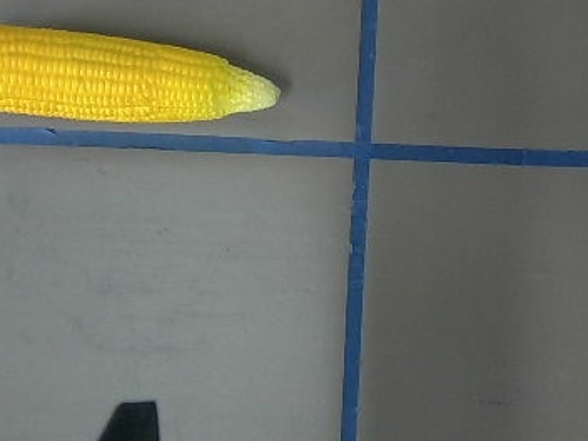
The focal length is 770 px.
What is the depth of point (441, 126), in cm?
46.7
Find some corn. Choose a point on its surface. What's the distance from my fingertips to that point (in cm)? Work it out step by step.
Where the fingertips would meet: at (388, 417), depth ≈ 16.0 cm
Corn: at (10, 69), depth ≈ 42.2 cm
Forward = object depth − fingertip depth = 42.2 − 16.0 = 26.2 cm
Right of the fingertips ≈ -18.7 cm
Down from the fingertips ≈ -9.5 cm
Straight-line distance = √(forward² + right² + down²) = √(26.2² + (-18.7)² + (-9.5)²) = 33.6 cm
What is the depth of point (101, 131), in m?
0.471
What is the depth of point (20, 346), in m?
0.477
